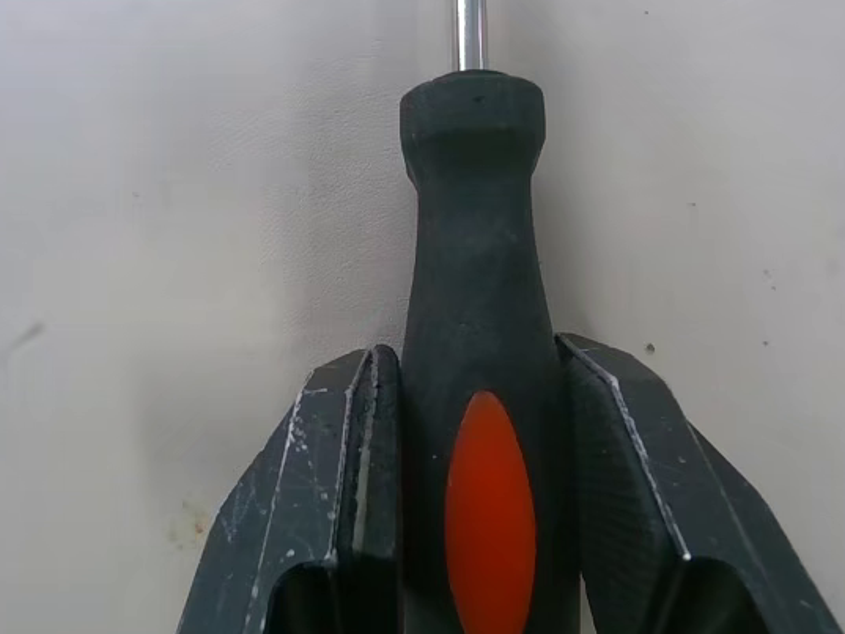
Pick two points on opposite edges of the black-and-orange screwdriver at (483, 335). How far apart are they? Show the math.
Real size ≈ 2.0 cm
Edge pixels: (407, 337), (553, 334)
Size in pixels = √((553 − 407)² + (337 − 334)²) = 146 px
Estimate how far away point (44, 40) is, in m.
0.10
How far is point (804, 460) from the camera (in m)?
0.10
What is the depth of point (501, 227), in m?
0.08
